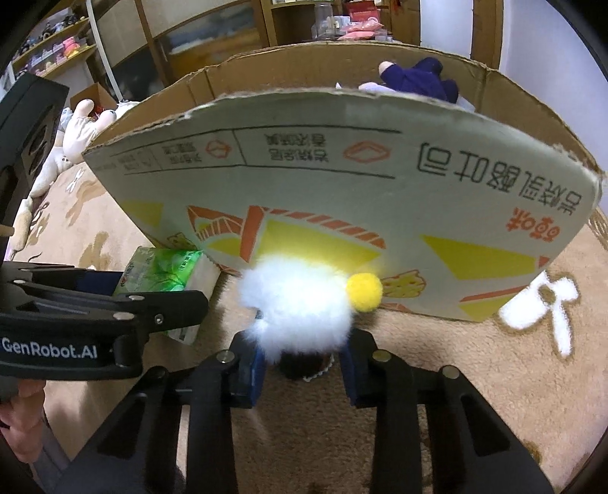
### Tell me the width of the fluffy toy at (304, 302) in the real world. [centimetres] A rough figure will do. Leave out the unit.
5

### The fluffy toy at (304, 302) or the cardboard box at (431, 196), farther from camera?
fluffy toy

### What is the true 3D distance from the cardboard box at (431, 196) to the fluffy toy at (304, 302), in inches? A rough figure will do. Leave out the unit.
2

